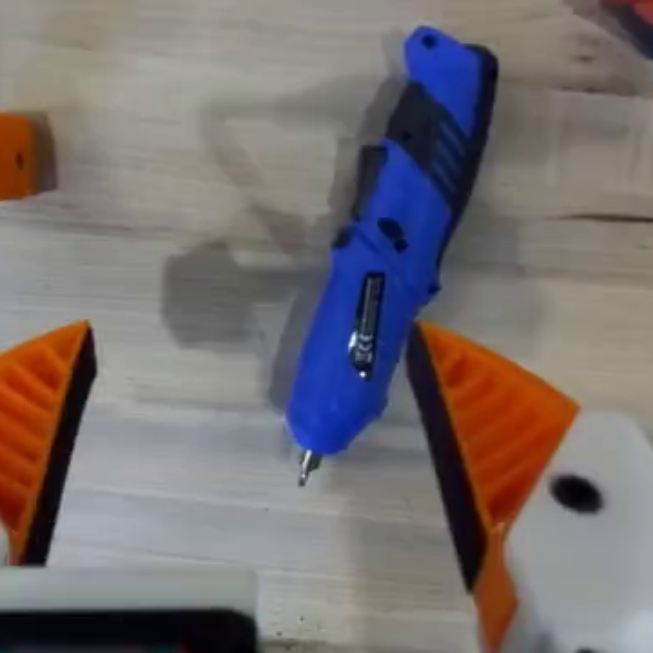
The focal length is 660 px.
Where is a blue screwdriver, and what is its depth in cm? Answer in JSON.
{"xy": [418, 165], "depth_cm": 29.4}
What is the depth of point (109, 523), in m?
0.384
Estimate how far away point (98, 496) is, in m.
0.380
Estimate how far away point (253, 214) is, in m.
0.339
